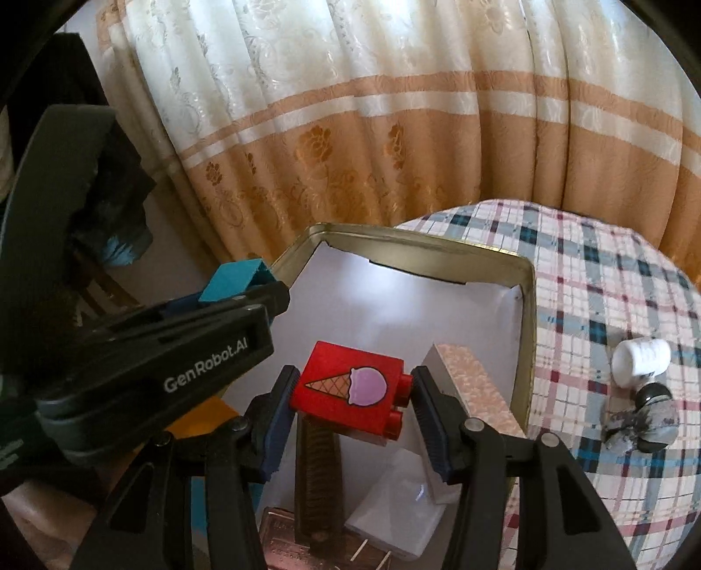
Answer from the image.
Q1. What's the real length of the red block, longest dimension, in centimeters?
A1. 4.4 centimetres

